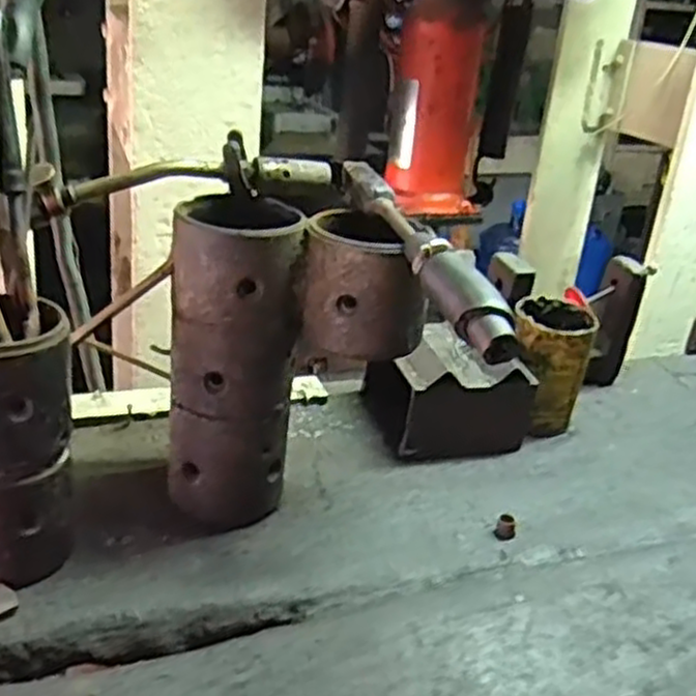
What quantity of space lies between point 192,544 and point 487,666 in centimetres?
22.7

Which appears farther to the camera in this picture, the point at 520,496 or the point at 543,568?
the point at 520,496

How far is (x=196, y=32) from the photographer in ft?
2.495

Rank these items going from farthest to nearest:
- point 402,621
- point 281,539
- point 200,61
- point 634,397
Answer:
1. point 634,397
2. point 200,61
3. point 281,539
4. point 402,621

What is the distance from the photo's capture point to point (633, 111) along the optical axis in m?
1.267

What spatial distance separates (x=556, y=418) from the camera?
0.780 metres

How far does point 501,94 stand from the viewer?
1.076 meters

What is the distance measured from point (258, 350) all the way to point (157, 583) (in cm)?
17.3

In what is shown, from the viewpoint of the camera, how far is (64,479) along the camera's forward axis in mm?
536

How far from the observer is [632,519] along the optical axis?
2.230 feet

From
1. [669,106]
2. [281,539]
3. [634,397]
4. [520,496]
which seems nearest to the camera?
[281,539]

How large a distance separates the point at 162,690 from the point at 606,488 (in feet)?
1.367

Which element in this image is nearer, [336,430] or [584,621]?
[584,621]

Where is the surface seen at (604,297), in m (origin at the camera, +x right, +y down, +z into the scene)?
(0.268, -0.052, 0.860)

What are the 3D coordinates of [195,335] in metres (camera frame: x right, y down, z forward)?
(-0.104, -0.009, 0.555)

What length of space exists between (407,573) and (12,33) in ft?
1.474

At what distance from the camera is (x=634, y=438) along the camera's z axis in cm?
80.6

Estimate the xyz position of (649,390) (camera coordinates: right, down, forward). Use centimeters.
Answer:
(33.5, 4.8, 91.1)

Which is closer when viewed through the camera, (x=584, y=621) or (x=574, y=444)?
(x=584, y=621)

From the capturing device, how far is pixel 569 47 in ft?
4.053

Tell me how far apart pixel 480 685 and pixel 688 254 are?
2.588 ft

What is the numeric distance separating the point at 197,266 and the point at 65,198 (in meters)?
0.116

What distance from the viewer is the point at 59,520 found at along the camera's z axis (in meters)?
0.539
